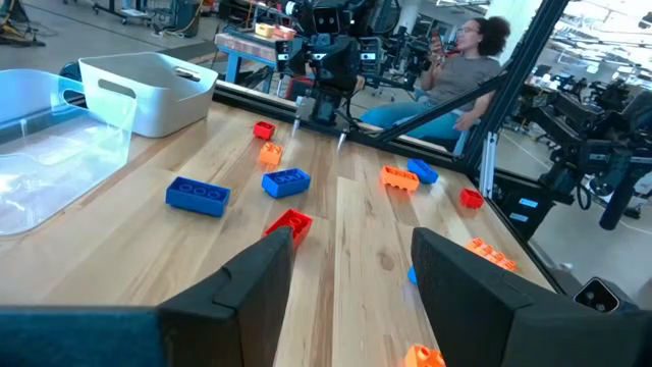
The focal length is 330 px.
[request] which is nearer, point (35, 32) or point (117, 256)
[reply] point (117, 256)
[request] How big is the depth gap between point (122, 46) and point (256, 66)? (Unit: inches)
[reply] 74.6 in
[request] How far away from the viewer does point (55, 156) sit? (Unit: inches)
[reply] 15.1 in
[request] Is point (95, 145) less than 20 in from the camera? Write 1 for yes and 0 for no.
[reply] 1
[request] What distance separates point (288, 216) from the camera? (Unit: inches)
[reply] 15.0 in
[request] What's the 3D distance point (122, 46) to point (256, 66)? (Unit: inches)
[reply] 113.2 in
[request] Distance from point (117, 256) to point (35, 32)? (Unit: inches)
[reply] 173.5 in
